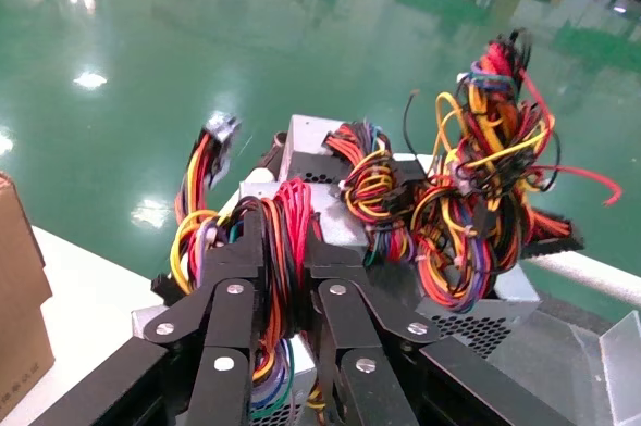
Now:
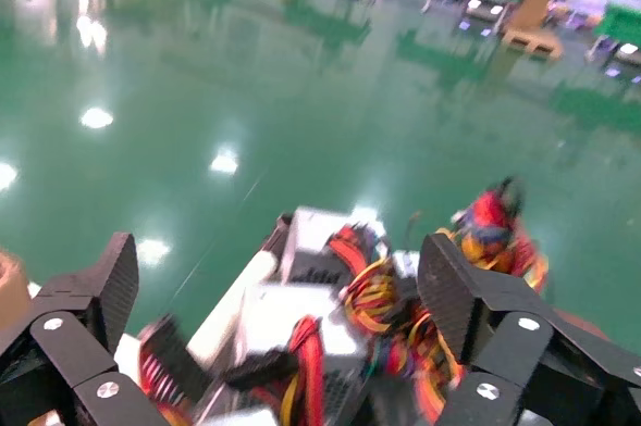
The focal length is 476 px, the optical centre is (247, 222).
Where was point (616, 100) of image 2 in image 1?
[623, 39]
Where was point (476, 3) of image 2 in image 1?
out of view
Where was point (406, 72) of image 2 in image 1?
[405, 17]
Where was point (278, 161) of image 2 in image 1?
[275, 111]
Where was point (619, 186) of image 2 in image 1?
[624, 126]
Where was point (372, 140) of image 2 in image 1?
[371, 87]
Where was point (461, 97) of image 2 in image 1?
[463, 41]
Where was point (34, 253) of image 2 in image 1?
[33, 209]
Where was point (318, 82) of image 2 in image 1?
[314, 29]
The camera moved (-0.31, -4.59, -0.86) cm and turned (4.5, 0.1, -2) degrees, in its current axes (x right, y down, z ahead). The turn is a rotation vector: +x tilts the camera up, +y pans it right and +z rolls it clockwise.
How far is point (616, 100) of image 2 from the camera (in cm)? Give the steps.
Same point in image 1: (623, 39)
Lens distortion: small
Corrected for the turn = (623, 39) rotated by (-4.5, -0.1, 2) degrees = (618, 94)
Shift in y = 94 − 100 = -6 px, too small to triangulate
Depth by eye ≈ 333.1 cm
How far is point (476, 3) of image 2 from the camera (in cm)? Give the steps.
Same point in image 1: out of view, so can't triangulate
Depth by eye ≈ 428.2 cm
